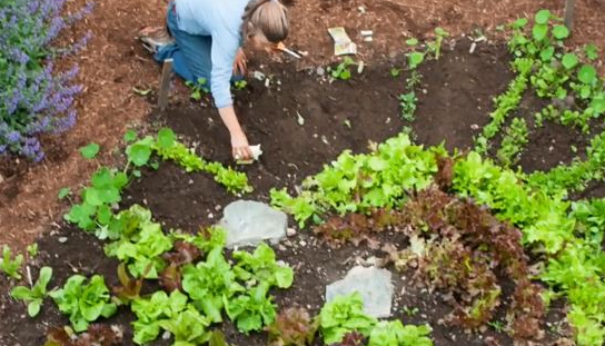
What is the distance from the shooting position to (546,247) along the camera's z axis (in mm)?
5264

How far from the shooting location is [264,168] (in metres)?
5.88

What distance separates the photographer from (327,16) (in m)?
6.78

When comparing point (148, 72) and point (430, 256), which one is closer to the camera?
point (430, 256)

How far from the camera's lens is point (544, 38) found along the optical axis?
21.3 ft

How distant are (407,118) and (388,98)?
23 cm

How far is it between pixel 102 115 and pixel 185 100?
19.2 inches

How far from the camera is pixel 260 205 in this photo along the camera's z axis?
5.62m

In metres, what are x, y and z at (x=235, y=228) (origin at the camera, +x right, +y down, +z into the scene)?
(-0.36, 0.30, 5.51)

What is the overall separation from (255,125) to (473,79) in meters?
1.41

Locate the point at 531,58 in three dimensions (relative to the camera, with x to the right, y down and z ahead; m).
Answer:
(1.44, -0.72, 6.41)

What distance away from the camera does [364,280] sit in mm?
5257

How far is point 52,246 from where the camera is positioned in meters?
5.42

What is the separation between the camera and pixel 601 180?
5.77 metres

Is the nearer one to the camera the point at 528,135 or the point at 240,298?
the point at 240,298

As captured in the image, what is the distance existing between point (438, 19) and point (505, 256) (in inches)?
82.7

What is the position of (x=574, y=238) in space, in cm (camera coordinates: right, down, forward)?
(143, 35, 534)

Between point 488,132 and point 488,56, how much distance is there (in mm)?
710

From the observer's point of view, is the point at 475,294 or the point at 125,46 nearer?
the point at 475,294

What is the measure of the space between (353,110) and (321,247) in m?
1.08

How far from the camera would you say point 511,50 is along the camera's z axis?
6.50 meters
